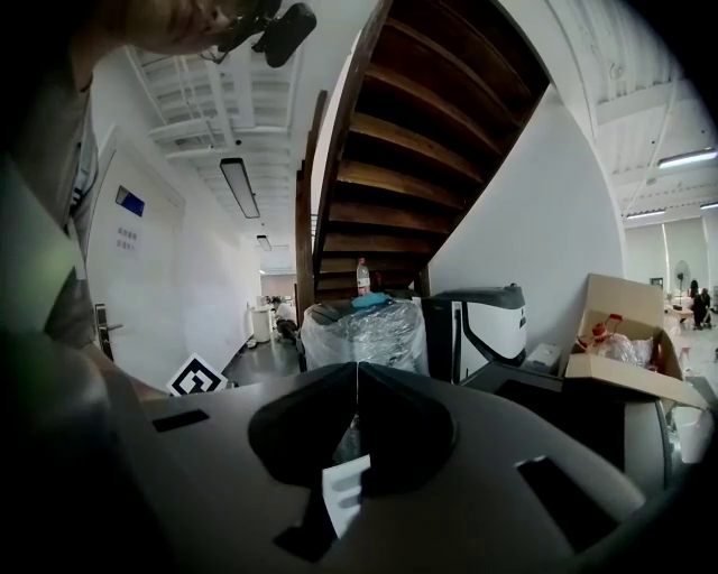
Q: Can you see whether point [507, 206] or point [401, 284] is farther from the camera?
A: point [401, 284]
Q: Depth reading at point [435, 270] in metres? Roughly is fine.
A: 1.8
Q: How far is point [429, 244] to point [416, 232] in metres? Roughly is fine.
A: 0.3
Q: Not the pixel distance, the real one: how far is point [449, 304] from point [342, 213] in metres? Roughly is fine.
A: 1.0
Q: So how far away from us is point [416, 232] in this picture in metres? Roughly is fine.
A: 1.5
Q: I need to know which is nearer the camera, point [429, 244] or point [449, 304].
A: point [449, 304]
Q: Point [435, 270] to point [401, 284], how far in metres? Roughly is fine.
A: 0.5
